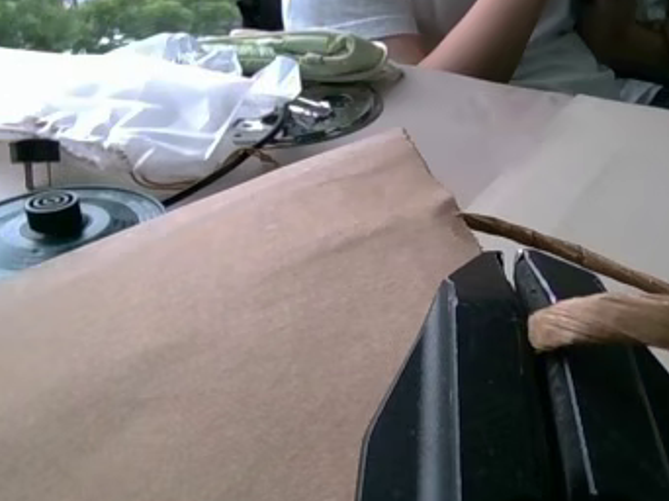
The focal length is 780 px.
Q1. Would you say the spot at 137,134 lies more than 900mm from where the camera is? (Y/N)
A1. N

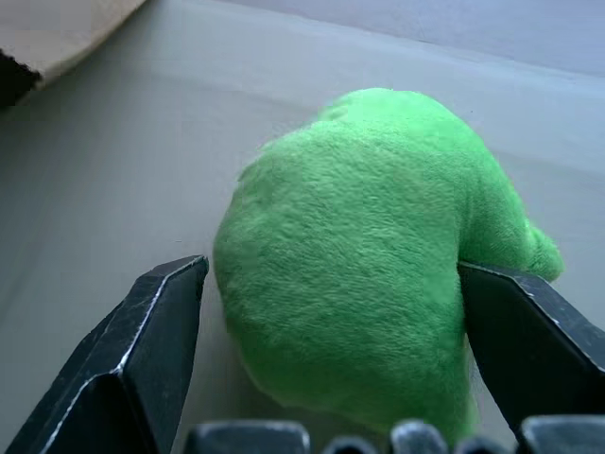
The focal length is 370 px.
Q2. Would you say the spot at 594,328 lies more than 90mm from where the camera is? (Y/N)
A2. N

